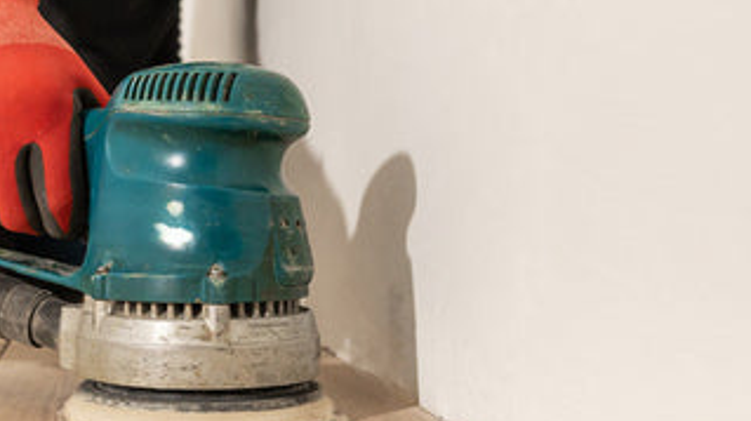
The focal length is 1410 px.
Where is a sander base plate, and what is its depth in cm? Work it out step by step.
Position in the image: (201, 415)
Opposite edges: (60, 415), (342, 417)
Apparent span = sqrt((342 - 60)^2 + (417 - 415)^2) = 282 px
Physical span: about 14.7 cm
Distance from the camera = focal length * physical span / apparent span = 1410 * 14.7 / 282 = 73.5 cm
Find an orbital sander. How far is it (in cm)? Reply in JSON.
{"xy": [182, 266], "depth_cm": 72.4}
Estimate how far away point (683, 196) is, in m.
0.534
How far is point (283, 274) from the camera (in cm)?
74.7
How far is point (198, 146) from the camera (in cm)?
72.5
